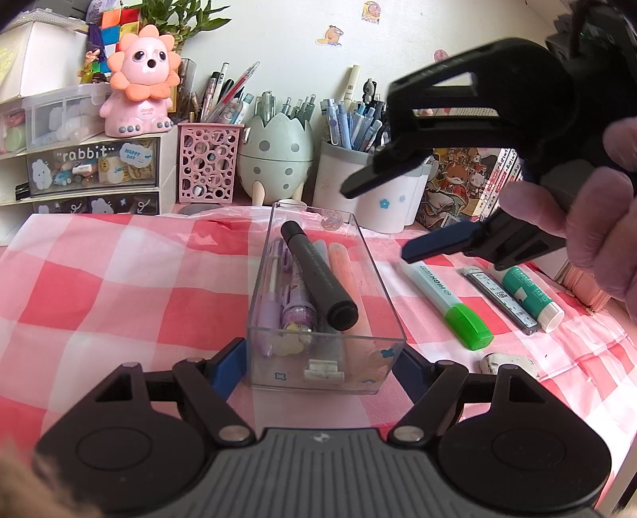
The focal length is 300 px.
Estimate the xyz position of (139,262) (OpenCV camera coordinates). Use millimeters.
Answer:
(-138, -11, 196)

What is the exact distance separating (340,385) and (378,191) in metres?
0.233

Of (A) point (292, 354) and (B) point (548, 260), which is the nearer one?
(A) point (292, 354)

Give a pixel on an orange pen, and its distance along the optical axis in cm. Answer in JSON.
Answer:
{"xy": [344, 267], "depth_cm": 23.1}

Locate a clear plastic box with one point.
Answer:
(382,327)

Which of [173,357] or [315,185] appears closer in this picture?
[173,357]

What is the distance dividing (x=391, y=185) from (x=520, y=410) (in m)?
0.283

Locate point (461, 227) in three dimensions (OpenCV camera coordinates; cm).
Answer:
(8.8, -3.1, 16.9)

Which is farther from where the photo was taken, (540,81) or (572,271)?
(572,271)

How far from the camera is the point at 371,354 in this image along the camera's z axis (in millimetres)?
131

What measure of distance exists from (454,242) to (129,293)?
0.216m

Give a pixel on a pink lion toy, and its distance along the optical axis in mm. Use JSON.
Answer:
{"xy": [139, 84], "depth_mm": 172}

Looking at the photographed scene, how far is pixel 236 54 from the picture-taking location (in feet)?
0.958

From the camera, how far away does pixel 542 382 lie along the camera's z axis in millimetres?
174

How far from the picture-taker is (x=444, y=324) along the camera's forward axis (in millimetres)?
220

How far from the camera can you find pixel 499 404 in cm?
6.5

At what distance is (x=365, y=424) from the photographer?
136 mm

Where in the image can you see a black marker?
[317,275]

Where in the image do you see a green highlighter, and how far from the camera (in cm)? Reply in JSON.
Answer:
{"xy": [446, 303], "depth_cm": 22.7}

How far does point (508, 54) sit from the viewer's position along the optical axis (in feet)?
0.241

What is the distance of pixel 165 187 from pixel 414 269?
0.817 feet

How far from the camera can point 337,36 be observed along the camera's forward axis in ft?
1.016

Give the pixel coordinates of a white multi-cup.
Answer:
(374,191)
